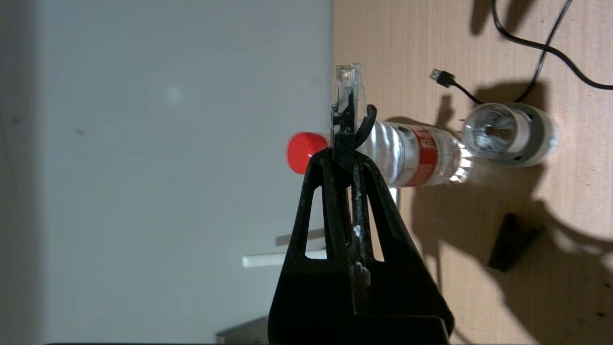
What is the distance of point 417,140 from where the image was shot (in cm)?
32.6

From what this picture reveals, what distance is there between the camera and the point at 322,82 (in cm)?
54.8

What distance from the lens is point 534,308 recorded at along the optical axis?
1.069ft

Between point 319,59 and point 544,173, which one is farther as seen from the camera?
point 319,59

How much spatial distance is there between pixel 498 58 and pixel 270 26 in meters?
0.306

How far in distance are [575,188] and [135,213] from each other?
1.504 feet

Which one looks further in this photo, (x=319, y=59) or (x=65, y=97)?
(x=319, y=59)

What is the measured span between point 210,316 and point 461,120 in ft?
1.344

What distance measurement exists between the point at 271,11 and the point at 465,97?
29.8 cm

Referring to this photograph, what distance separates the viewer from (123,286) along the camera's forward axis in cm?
36.7

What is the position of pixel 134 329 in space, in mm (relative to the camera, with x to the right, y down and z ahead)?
(-200, 183, 376)

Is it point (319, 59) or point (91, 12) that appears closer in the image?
point (91, 12)

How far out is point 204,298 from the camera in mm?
428

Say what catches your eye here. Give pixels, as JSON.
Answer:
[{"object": "ethernet cable", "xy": [348, 98]}]

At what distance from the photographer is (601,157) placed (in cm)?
28.6

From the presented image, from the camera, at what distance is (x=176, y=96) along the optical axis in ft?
1.306

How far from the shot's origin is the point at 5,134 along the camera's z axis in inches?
11.85

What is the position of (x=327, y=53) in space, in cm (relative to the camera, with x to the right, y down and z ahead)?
(3.5, -20.2, 55.2)
